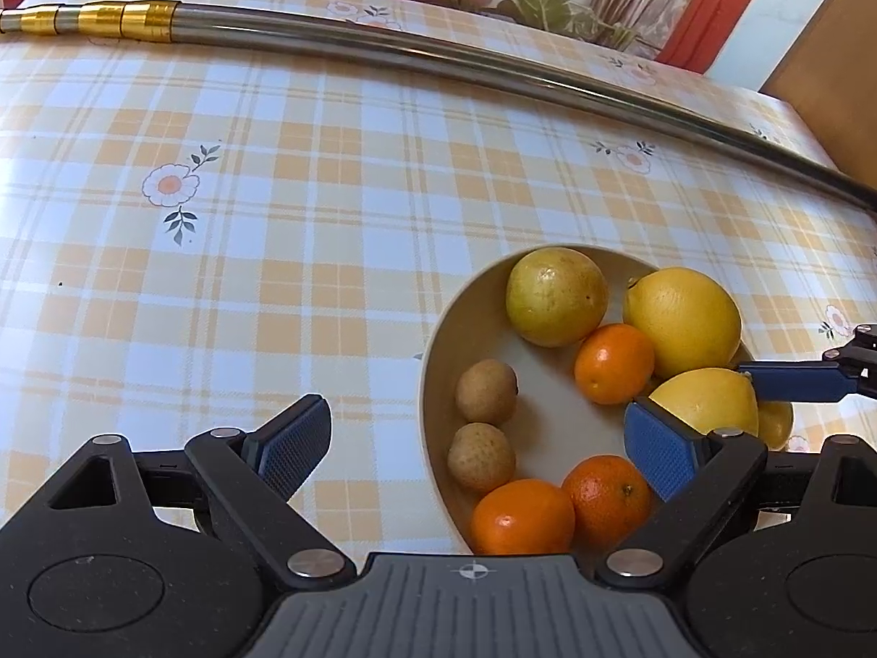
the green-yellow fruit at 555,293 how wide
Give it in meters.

0.047 meters

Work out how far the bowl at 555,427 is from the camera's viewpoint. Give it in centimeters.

23.5 centimeters

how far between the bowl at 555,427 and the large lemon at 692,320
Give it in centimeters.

8.1 centimeters

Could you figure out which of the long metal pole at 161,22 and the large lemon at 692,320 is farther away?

The long metal pole

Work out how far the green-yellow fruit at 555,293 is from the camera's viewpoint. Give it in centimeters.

23.3 centimeters

